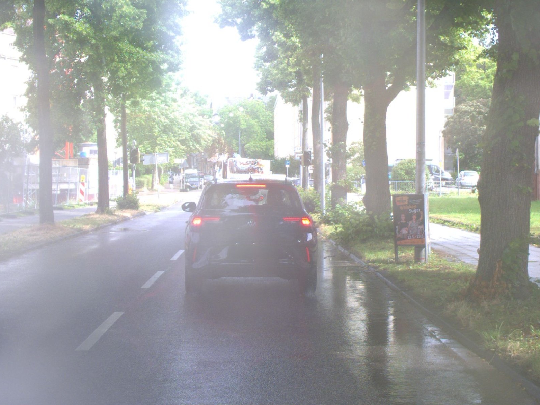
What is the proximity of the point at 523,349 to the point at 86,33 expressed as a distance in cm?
3376

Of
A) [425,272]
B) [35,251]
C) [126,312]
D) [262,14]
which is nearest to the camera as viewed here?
[126,312]

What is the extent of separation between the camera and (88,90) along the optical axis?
141 ft

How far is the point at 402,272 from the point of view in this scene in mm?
18642

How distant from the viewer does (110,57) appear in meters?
42.2

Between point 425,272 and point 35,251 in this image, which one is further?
point 35,251

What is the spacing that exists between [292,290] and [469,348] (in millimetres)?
4116

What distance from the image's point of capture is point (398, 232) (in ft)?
81.5

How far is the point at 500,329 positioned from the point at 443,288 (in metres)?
4.91

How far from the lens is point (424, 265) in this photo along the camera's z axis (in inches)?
786

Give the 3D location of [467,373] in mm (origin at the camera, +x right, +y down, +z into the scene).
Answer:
(1626, 1398, 9541)

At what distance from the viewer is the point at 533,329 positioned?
1125 cm

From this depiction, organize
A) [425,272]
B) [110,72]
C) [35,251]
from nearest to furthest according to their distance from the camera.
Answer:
1. [425,272]
2. [35,251]
3. [110,72]

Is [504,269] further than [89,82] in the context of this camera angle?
No

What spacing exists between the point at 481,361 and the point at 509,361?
21.4 inches

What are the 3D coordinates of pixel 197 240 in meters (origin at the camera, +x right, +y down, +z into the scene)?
(-0.92, 0.48, 14.66)

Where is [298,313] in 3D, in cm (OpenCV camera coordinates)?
(36, 139, 1458)

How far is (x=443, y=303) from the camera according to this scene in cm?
1369

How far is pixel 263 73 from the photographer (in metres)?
60.3

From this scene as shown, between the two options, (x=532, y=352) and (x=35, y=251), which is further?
(x=35, y=251)

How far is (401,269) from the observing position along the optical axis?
65.6 feet

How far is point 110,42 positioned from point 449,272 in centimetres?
2630

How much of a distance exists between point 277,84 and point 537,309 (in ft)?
165
